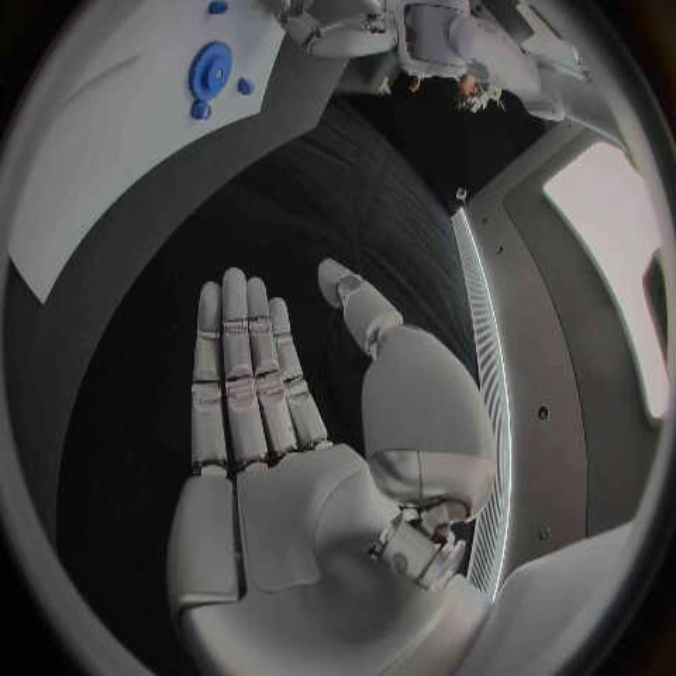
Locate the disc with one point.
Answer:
(213, 66)

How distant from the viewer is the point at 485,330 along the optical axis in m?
1.415

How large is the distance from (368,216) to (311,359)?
851mm

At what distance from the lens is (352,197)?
105.5 centimetres

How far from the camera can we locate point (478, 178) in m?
2.098

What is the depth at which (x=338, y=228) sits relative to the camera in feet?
2.935

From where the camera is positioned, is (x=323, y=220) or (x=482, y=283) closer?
(x=323, y=220)

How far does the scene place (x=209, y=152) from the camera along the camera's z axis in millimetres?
205

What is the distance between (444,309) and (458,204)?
246.8 cm

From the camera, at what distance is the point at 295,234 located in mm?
743

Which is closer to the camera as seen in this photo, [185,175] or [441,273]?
[185,175]

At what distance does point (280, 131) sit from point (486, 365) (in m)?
1.768

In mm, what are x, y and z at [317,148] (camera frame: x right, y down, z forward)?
(-104, -1033, 1048)

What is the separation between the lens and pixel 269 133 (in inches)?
13.11

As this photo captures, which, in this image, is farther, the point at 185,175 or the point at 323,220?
the point at 323,220

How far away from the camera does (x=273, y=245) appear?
2.220ft

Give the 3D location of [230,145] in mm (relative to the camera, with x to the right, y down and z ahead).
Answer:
(-182, -274, 242)

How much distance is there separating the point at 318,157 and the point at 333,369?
3.598 ft
